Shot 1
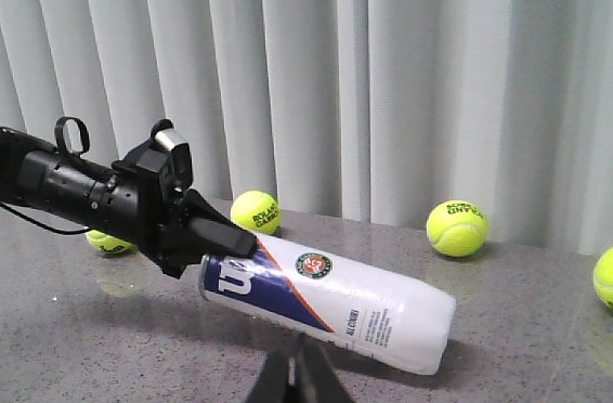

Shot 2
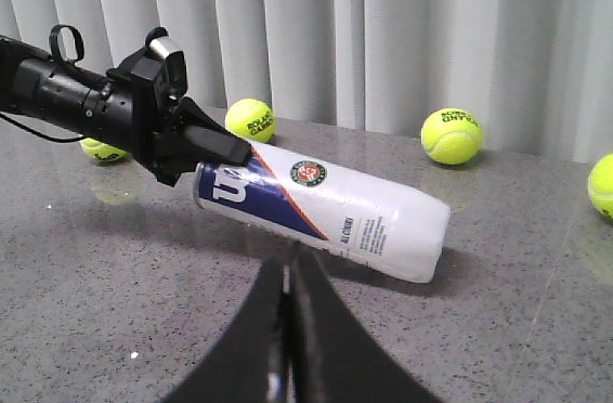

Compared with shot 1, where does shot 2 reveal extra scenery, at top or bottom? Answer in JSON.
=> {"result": "bottom"}
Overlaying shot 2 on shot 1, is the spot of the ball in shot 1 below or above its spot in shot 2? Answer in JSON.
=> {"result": "below"}
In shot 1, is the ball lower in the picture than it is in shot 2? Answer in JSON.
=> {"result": "yes"}
